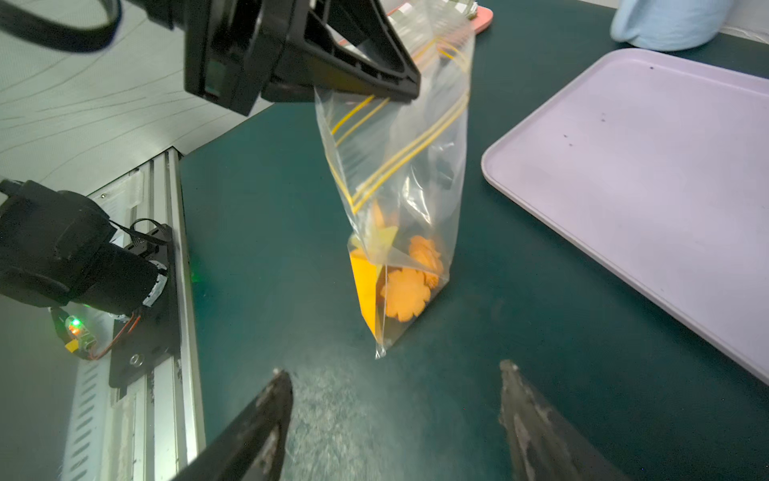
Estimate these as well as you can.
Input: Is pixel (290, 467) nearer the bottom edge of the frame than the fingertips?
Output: Yes.
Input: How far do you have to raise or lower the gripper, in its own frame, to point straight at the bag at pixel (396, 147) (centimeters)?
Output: Just 6.3 cm up.
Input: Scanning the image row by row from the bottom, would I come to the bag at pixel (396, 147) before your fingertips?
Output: No.
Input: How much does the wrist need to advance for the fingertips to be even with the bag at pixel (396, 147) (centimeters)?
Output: Around 8.1 cm to go.
